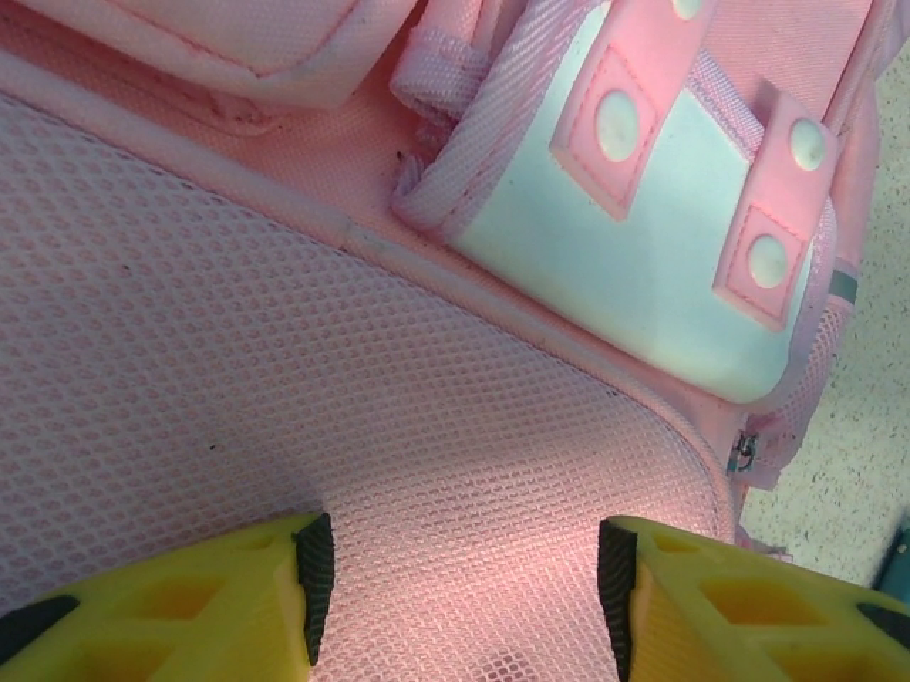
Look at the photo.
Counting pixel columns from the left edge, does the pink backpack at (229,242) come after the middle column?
no
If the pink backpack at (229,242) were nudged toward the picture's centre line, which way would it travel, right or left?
right
